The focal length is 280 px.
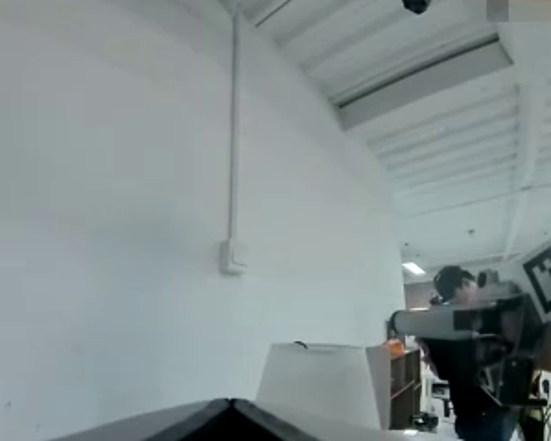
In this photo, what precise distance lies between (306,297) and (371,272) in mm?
800

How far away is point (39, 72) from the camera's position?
0.48 meters

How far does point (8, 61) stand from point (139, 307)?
0.65 metres

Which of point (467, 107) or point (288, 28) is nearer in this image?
point (288, 28)

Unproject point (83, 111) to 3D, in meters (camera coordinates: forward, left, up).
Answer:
(0.555, 0.439, 0.276)

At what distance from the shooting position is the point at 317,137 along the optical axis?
154.4 cm

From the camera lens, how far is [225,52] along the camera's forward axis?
1089 mm

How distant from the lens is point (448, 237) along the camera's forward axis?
4.30m

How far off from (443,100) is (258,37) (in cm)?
125.8

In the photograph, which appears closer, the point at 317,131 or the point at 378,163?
the point at 317,131

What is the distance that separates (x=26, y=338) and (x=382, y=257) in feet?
6.55

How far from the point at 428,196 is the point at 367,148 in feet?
4.18

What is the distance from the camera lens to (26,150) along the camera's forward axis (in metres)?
0.43

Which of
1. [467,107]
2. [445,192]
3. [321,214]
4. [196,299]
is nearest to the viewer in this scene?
[196,299]

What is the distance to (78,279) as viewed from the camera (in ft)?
1.49

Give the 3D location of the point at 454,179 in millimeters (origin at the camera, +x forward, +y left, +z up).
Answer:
(2810, -1896, 470)

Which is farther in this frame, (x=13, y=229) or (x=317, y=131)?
(x=317, y=131)

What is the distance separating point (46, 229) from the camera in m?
0.43

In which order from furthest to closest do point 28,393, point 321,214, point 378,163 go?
point 378,163 > point 321,214 > point 28,393

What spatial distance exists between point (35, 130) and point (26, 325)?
0.41 meters

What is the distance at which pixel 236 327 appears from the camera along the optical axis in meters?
0.74

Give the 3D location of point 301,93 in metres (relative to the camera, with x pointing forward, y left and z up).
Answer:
(1.562, -0.157, 0.723)

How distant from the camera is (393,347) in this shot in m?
1.50
